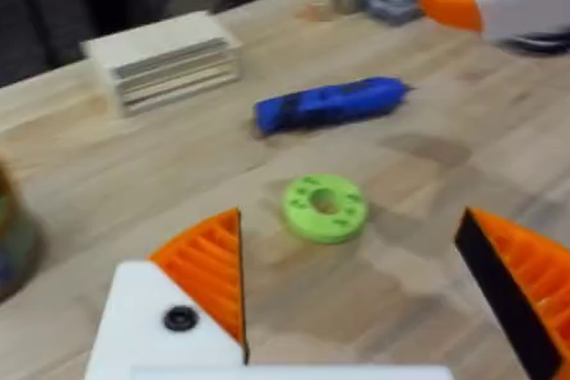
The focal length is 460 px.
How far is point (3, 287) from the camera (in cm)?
43.5
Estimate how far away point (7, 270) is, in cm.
42.2
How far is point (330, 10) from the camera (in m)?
0.755
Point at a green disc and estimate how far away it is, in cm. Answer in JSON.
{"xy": [324, 200], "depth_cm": 52.7}
